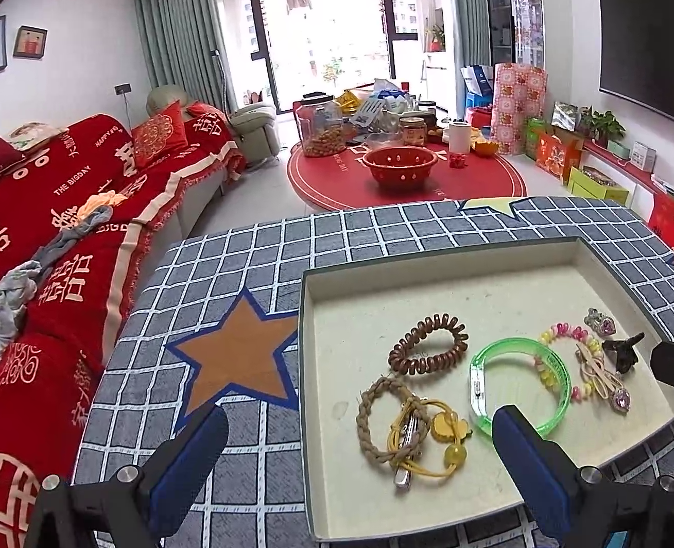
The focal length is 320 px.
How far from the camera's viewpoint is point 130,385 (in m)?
0.245

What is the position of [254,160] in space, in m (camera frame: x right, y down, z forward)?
(-0.639, -0.878, 2.286)

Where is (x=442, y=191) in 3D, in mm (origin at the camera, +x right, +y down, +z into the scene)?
(245, -202, 713)

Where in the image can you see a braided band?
(374,416)

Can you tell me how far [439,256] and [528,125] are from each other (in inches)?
97.69

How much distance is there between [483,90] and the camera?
2.379 metres

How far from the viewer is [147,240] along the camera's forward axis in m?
0.977

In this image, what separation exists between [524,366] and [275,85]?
476.2 cm

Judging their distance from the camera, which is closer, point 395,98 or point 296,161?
point 296,161

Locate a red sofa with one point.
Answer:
(47, 231)

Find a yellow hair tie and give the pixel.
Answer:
(438, 437)

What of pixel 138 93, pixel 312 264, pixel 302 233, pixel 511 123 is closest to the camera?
pixel 312 264

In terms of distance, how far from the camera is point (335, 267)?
0.901ft

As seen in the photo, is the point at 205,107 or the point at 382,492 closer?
the point at 382,492

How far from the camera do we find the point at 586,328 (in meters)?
0.212

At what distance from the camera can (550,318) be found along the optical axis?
0.228 m

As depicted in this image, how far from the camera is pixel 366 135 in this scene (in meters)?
1.138

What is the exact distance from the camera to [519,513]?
121 mm

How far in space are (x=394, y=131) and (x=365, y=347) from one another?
3.369 feet

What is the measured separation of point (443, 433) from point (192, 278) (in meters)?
0.327
